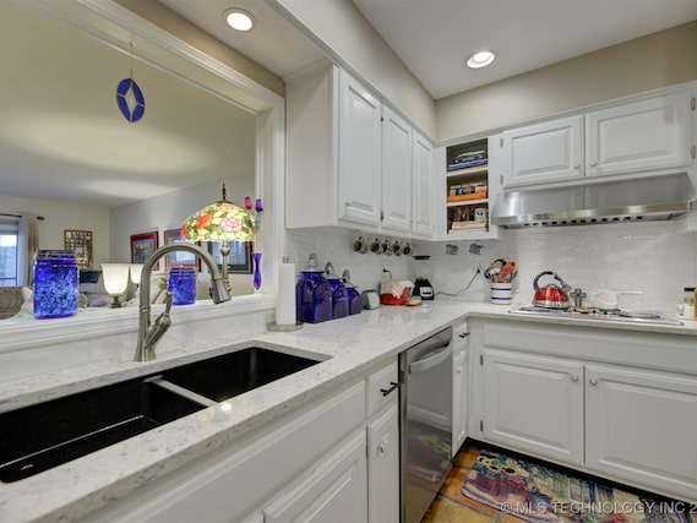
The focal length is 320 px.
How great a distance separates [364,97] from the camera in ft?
5.62

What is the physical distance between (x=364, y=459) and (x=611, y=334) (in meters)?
1.51

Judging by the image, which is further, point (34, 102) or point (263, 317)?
point (34, 102)

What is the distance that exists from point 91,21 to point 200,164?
7.26ft

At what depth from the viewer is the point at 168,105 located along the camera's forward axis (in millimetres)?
2262

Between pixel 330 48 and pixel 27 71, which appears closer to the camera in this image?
pixel 330 48

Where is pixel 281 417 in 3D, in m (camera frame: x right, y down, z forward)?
(-0.16, 0.37, 0.76)

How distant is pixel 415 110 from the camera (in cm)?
230

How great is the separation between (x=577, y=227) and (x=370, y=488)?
222 centimetres

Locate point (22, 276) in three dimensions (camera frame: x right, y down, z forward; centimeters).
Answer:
(-231, 10, 215)

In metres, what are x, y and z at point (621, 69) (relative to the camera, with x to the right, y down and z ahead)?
(1.67, -1.18, 2.06)

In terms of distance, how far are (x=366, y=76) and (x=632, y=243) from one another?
201cm

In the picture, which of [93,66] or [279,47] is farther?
[93,66]

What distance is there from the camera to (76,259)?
38.9 inches

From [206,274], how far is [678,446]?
302 cm

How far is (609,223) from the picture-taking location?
7.38 feet

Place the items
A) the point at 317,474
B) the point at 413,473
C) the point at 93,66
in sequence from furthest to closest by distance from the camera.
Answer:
the point at 93,66
the point at 413,473
the point at 317,474

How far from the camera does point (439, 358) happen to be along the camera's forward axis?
5.08 feet

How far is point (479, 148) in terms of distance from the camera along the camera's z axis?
2595 mm

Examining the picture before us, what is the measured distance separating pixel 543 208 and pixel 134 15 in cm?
235

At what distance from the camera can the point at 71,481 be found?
0.44 meters

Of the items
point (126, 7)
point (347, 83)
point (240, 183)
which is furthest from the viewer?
point (240, 183)

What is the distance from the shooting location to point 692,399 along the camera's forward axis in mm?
1596
